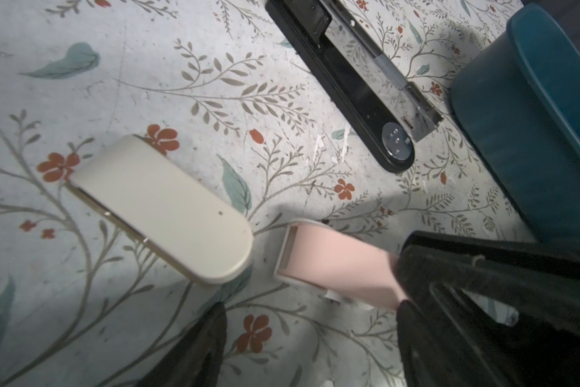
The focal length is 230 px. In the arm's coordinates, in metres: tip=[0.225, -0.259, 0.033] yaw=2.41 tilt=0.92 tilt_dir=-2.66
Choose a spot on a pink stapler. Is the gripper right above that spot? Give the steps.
Pink stapler: pixel (330, 265)
Spot straight below the gripper: (290, 309)
Gap right in the picture ≈ 0.006 m
Gap up in the picture ≈ 0.017 m
Picture right, in the arm's axes = (cos(yaw), sin(yaw)) = (cos(2.41), sin(2.41)) = (-0.744, 0.668)
Picture up, in the arm's axes = (-sin(yaw), cos(yaw)) = (-0.668, -0.744)
Move = gap right × picture right + gap up × picture up = 0.006 × (-0.744, 0.668) + 0.017 × (-0.668, -0.744) = (-0.016, -0.009) m
New position = tip + move = (0.225, -0.259) + (-0.016, -0.009) = (0.209, -0.268) m
Distance to move = √((-0.016)² + (-0.009)²) = 0.018 m
Lined up (within 0.02 m)? 0.018 < 0.02, so yes
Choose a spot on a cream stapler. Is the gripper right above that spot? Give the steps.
Cream stapler: pixel (162, 209)
Spot straight below the gripper: (290, 309)
Gap right in the picture ≈ -0.056 m
Gap up in the picture ≈ 0.033 m
Picture right, in the arm's axes = (cos(yaw), sin(yaw)) = (cos(2.41), sin(2.41)) = (-0.744, 0.668)
Picture up, in the arm's axes = (-sin(yaw), cos(yaw)) = (-0.668, -0.744)
Move = gap right × picture right + gap up × picture up = -0.056 × (-0.744, 0.668) + 0.033 × (-0.668, -0.744) = (0.020, -0.062) m
New position = tip + move = (0.225, -0.259) + (0.020, -0.062) = (0.245, -0.321) m
Distance to move = √(0.020² + (-0.062)²) = 0.065 m
Lined up (within 0.02 m)? 0.065 ≥ 0.02, so no
